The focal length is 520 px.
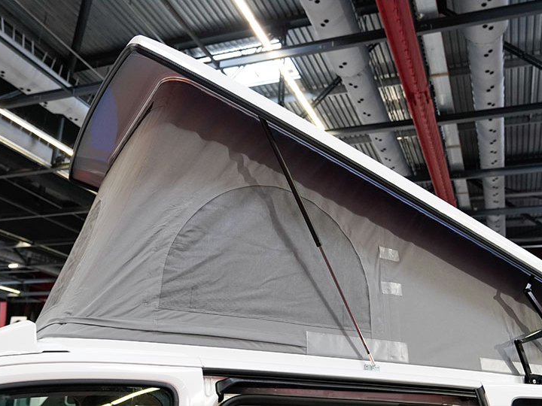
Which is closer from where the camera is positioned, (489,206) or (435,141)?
(435,141)

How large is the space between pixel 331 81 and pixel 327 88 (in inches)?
16.7

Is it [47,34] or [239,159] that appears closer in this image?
[239,159]

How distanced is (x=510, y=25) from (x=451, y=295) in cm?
490

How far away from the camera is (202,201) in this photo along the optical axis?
1488 millimetres

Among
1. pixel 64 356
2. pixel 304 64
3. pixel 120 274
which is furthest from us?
pixel 304 64

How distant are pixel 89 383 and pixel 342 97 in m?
6.40

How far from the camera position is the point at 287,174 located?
1570 millimetres

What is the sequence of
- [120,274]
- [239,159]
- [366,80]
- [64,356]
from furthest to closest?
[366,80] > [239,159] > [120,274] > [64,356]

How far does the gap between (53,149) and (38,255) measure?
8474 mm

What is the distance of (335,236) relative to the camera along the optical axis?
1700 mm

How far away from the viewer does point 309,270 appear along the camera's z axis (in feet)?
5.22

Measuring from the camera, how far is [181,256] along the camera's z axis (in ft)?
4.60

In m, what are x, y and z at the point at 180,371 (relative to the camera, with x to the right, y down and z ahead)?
(-0.20, 0.37, 1.15)

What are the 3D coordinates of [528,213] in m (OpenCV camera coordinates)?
(5.26, 0.22, 10.62)

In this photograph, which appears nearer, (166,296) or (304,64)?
(166,296)

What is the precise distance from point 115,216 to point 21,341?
1.50 ft

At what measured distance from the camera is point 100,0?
5.74 metres

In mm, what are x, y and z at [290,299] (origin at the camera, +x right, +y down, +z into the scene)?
(56, 281, 1525)

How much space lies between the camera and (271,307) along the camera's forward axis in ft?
4.87

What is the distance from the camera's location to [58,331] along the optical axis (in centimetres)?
125

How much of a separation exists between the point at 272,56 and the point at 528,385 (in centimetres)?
422

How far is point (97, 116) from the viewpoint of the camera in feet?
6.09
